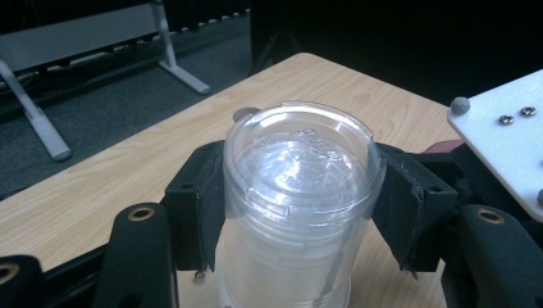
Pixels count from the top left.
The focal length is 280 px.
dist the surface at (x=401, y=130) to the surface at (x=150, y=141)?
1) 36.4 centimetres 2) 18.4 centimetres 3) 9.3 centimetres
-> 1
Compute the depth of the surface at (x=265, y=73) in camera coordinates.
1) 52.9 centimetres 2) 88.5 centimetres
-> 1
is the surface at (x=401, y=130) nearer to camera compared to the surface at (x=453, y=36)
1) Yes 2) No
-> 1
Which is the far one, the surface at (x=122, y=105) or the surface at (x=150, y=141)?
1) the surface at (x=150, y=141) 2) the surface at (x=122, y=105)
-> 2
